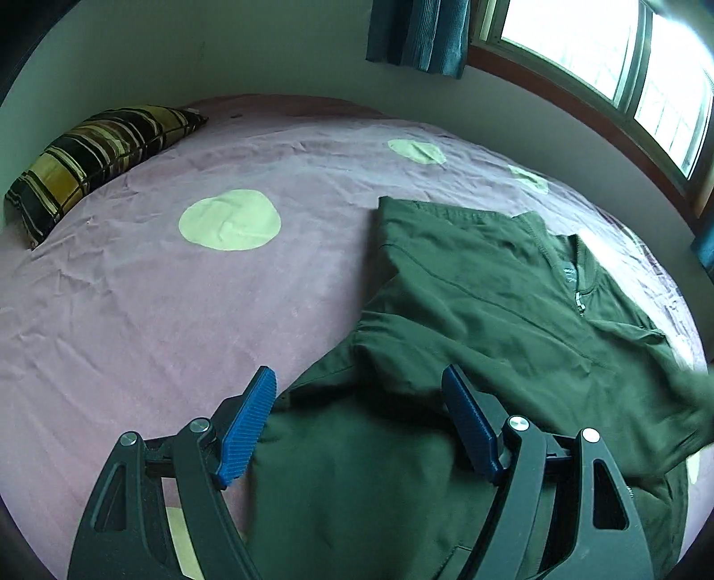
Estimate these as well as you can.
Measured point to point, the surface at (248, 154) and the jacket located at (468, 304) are 34 cm apart.
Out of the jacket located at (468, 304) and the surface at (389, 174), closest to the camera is the jacket located at (468, 304).
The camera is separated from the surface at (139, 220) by 21 cm.
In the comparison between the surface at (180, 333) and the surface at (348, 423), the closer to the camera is the surface at (348, 423).
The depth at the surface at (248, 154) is 32 cm.
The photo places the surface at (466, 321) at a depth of 15 cm.
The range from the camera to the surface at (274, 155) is 32 cm.
